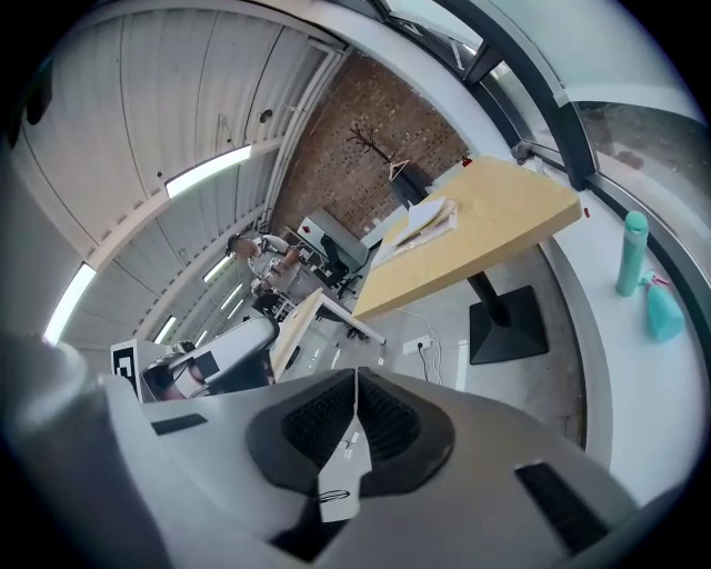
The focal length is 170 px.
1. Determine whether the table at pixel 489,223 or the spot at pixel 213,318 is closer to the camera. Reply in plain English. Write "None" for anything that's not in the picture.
Measured from the camera, the closer of the table at pixel 489,223 and the spot at pixel 213,318 is the table at pixel 489,223.
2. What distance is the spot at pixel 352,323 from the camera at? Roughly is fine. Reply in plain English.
Along the camera's viewing axis, the spot at pixel 352,323 is 137 cm out.
